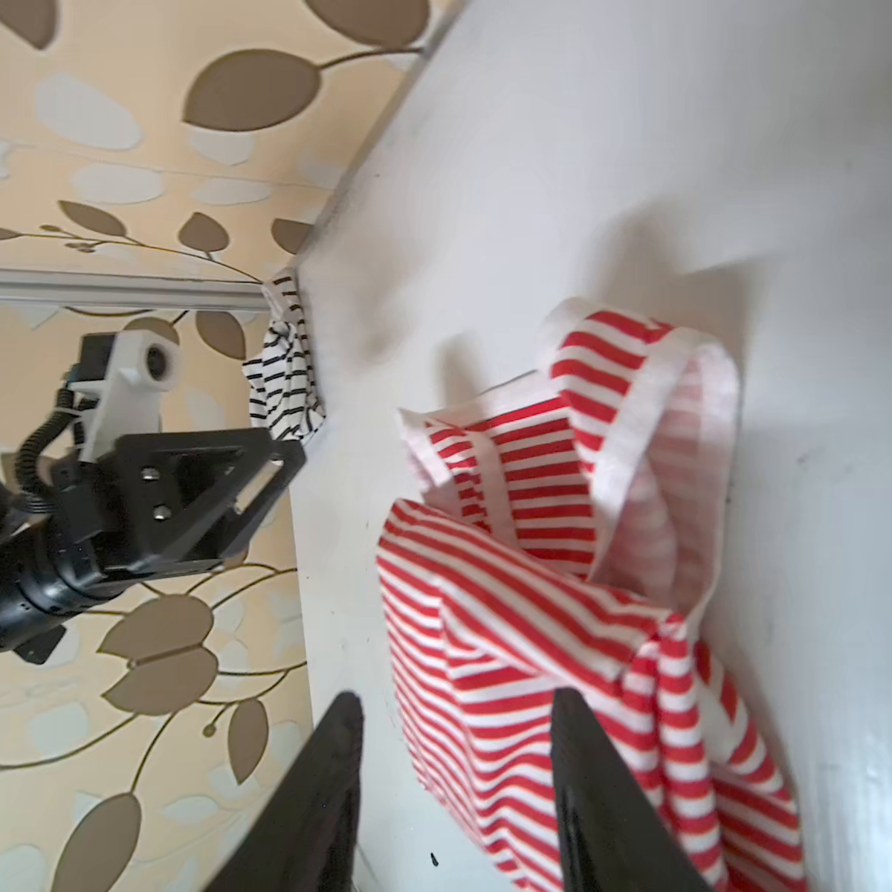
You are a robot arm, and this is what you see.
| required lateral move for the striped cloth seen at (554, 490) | right |
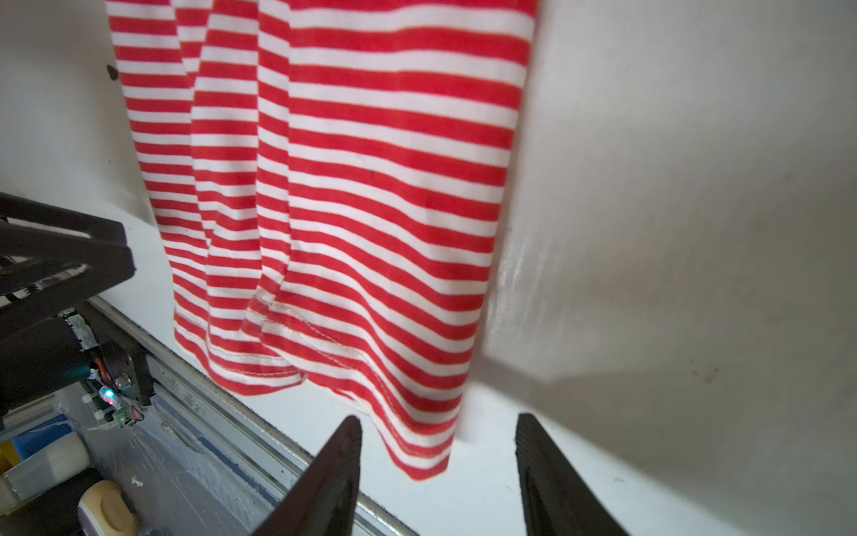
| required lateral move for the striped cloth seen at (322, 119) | left |
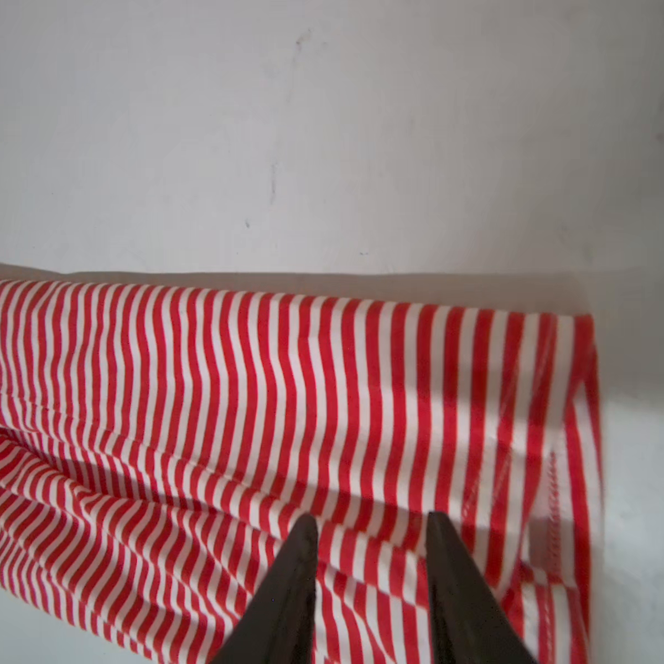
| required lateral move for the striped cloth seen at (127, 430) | left |
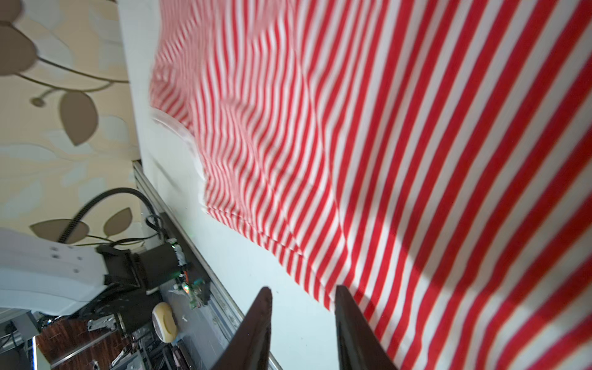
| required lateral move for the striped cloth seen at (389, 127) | right |
